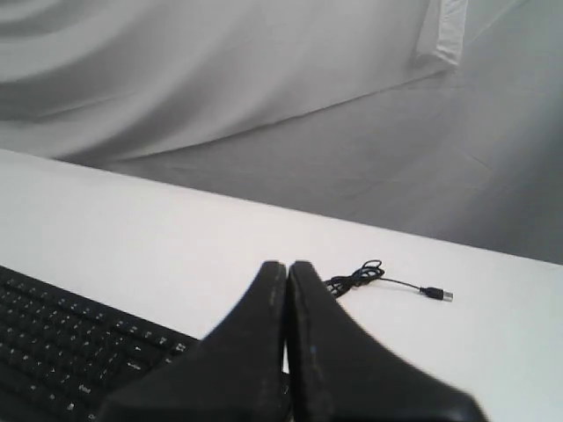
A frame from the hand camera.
> What vertical correction in the tool frame aligns the tool tip with the keyboard at 71,349? Tell me briefly.
Estimate: 226 millimetres down.
> At what distance from the camera does the keyboard at 71,349 appear? Tell me briefly.
I'd say 438 millimetres.
> Where is the keyboard at 71,349 left-right relative to the gripper fingers, and how far? Tell me briefly.
Roughly 208 millimetres to the left.
